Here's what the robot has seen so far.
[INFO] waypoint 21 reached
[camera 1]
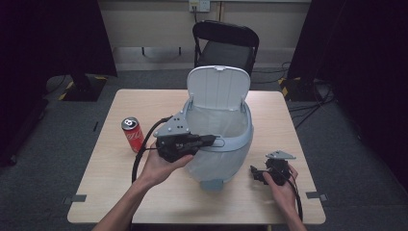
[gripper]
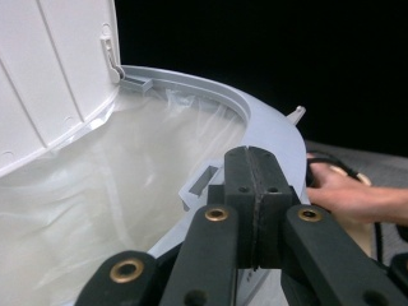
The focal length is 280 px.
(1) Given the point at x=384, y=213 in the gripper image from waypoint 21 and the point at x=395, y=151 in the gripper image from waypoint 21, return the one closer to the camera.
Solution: the point at x=384, y=213 in the gripper image from waypoint 21
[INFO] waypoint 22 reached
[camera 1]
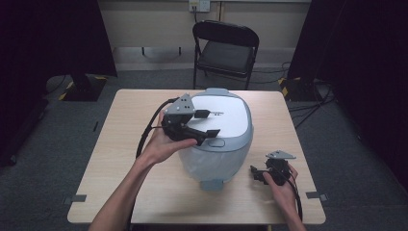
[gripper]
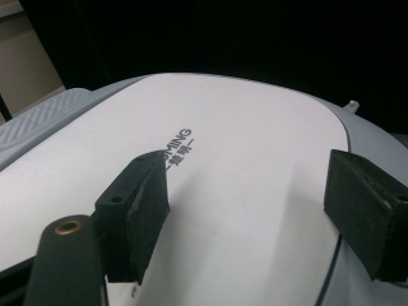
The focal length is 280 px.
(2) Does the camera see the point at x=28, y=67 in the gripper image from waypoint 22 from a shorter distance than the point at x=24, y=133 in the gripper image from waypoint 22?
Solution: no
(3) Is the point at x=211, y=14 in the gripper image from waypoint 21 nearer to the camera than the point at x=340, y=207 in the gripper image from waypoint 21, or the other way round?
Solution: the point at x=340, y=207 in the gripper image from waypoint 21
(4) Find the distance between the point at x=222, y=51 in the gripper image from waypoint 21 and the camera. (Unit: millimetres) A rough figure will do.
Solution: 1137 mm
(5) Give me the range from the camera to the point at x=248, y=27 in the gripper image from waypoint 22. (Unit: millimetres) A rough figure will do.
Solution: 1070 mm
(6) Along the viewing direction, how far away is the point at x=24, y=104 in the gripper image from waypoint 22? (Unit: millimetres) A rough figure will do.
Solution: 1578 mm
